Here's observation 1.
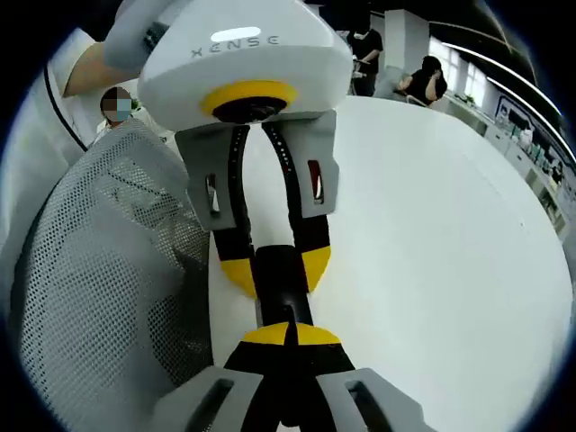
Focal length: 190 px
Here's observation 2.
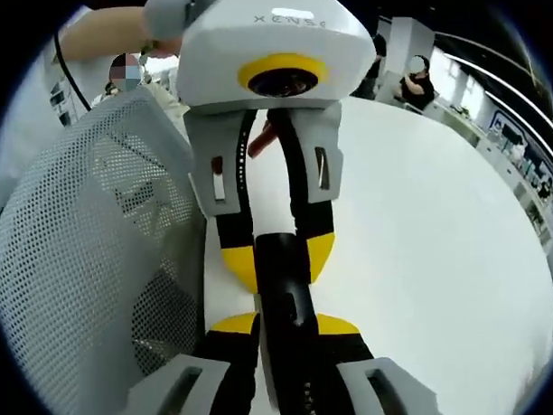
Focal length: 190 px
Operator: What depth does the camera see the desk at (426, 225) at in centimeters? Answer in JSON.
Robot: {"answer_cm": 20.0}
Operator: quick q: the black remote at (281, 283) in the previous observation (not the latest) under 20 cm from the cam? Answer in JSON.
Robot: {"answer": true}
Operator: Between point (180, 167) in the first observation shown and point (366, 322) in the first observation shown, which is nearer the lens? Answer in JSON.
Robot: {"answer": "point (366, 322) in the first observation shown"}
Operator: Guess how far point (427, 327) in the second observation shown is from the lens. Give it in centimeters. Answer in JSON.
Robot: {"answer_cm": 11.3}
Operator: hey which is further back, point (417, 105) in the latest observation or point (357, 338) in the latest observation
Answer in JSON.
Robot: {"answer": "point (417, 105) in the latest observation"}
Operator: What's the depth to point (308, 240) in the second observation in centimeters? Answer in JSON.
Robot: {"answer_cm": 13.7}
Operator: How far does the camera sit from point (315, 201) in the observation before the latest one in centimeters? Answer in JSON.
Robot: {"answer_cm": 12.7}
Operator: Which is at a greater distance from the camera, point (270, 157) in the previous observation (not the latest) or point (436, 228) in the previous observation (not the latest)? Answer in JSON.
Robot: {"answer": "point (270, 157) in the previous observation (not the latest)"}
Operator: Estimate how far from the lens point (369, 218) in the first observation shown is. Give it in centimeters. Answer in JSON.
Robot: {"answer_cm": 20.7}
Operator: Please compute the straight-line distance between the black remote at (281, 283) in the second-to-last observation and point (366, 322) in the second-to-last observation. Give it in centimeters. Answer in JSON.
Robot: {"answer_cm": 8.4}
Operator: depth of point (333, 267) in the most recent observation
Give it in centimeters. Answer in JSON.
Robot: {"answer_cm": 16.6}
